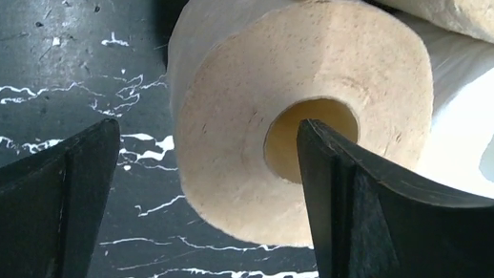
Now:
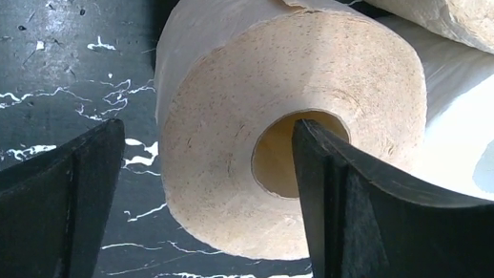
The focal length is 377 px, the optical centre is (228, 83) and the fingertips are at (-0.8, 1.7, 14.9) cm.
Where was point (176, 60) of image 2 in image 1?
[192, 49]
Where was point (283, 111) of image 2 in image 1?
[295, 98]
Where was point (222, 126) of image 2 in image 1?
[236, 112]
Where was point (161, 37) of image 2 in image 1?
[174, 32]
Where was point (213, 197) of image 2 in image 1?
[226, 182]
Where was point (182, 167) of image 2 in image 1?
[197, 152]
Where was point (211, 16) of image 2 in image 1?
[224, 8]
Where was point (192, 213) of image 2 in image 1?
[205, 198]
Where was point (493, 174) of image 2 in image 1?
out of view
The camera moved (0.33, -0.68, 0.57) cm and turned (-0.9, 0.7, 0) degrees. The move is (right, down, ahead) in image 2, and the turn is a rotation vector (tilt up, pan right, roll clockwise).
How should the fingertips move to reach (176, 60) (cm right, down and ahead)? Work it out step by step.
Match in image 1: (192, 49)
Lens distortion: small
Corrected for the turn = (192, 49) rotated by (0.9, -0.7, 0) degrees = (187, 43)
Shift in y = 43 - 60 = -17 px
Pixels from centre = 43 - 83 = -40 px
Depth = (focal length · move down - pixels from centre · move ahead) / shift = (377 · (-0.68) - (-40) · 0.57) / (-17) = (-256.36 - (-22.8)) / (-17) = -233.56 / (-17) = 13.7 cm
Right of the camera = (x - centre x) · depth / focal length = (176 - 228) · 13.7 / 377 = -1.9 cm
Down from the camera = (y - centre y) · depth / focal length = (60 - 83) · 13.7 / 377 = -0.8 cm
Offset = (right, down, depth) - fingertips = (-1.9, -0.8, 13.7) - (-0.8, 1.7, 14.9) = (-1.1, -2.5, -1.2) cm
If I closed now, would that point be between the fingertips? no
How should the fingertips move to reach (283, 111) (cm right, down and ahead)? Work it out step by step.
Match in image 1: (295, 98)
Lens distortion: small
Corrected for the turn = (295, 98) rotated by (0.9, -0.7, 0) degrees = (290, 92)
Shift in y = 92 - 111 = -19 px
Pixels from centre = 92 - 83 = 9 px
Depth = (focal length · move down - pixels from centre · move ahead) / shift = (377 · (-0.68) - 9 · 0.57) / (-19) = (-256.36 - 5.13) / (-19) = -261.49 / (-19) = 13.8 cm
Right of the camera = (x - centre x) · depth / focal length = (283 - 228) · 13.8 / 377 = 2.0 cm
Down from the camera = (y - centre y) · depth / focal length = (111 - 83) · 13.8 / 377 = 1.0 cm
Offset = (right, down, depth) - fingertips = (2.0, 1.0, 13.8) - (-0.8, 1.7, 14.9) = (2.8, -0.7, -1.1) cm
If I closed now, would that point be between the fingertips? maybe
